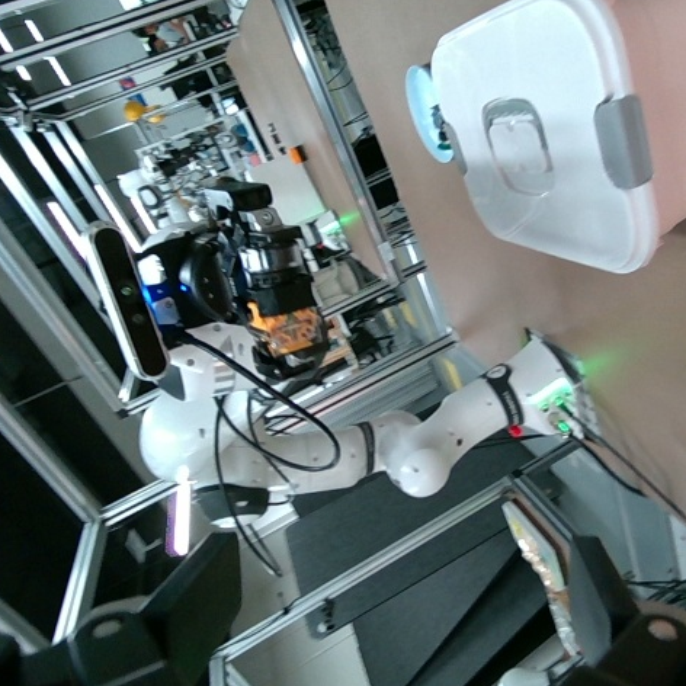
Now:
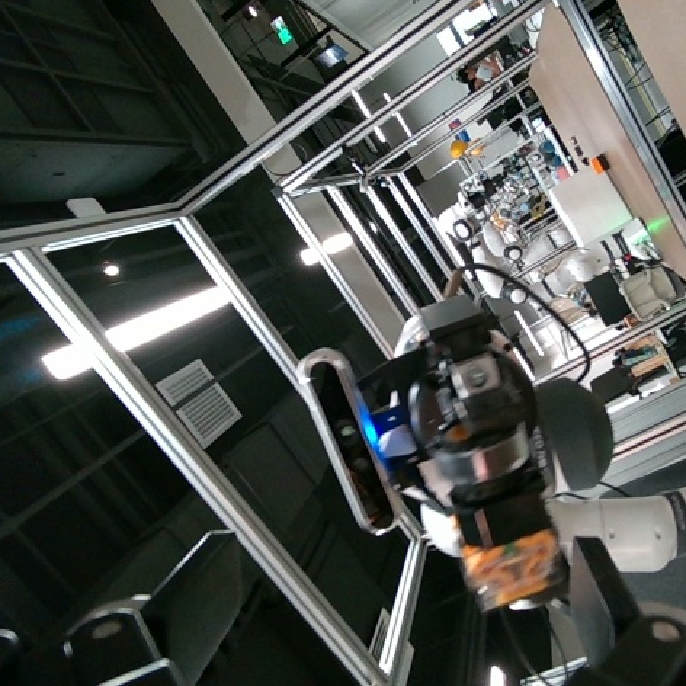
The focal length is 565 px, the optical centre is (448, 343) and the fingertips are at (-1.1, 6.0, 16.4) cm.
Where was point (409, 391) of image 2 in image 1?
[179, 267]
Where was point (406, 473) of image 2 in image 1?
[174, 335]
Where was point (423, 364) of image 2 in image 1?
[194, 243]
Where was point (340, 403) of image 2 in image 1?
[122, 265]
